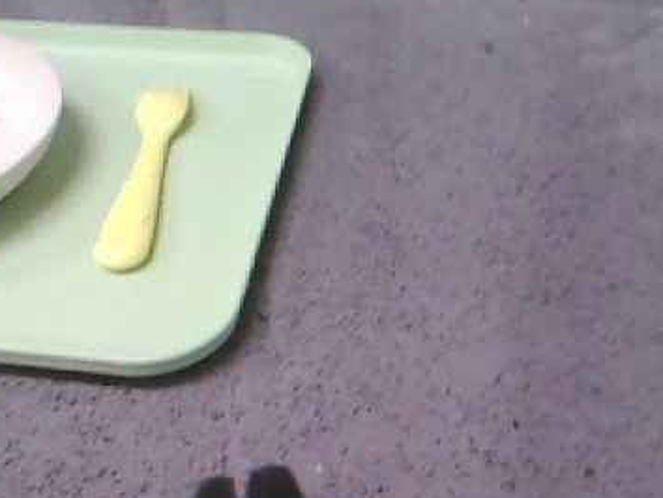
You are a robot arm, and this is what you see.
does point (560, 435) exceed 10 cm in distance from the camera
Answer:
yes
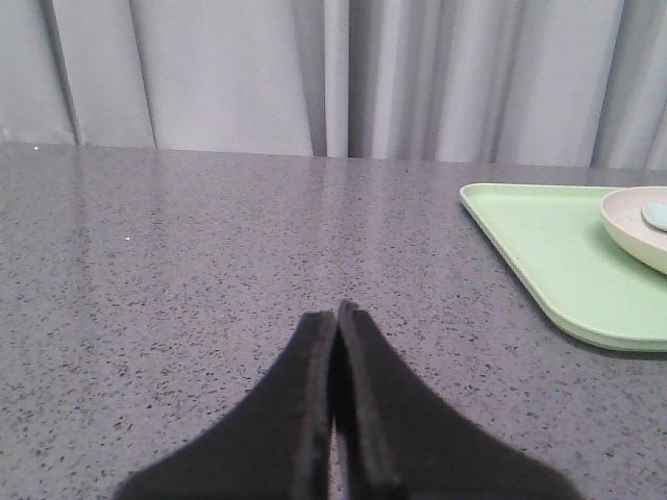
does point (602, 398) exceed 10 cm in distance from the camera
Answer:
yes
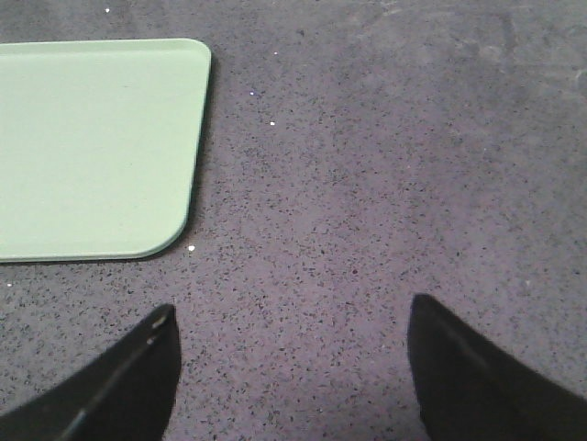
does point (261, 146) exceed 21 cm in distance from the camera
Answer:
yes
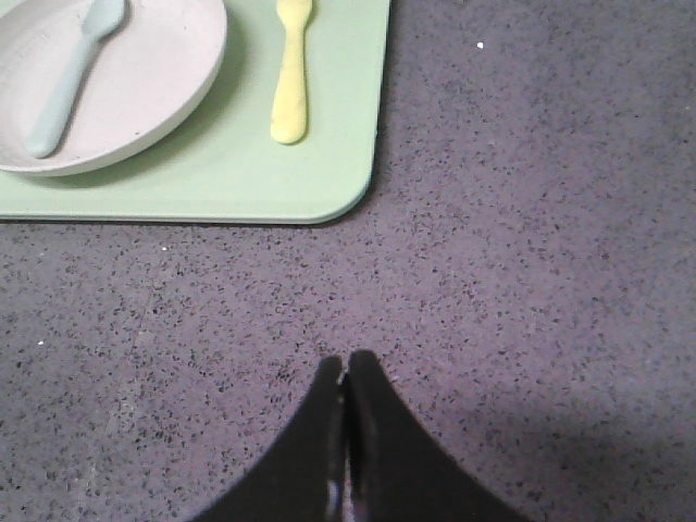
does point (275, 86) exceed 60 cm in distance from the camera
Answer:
no
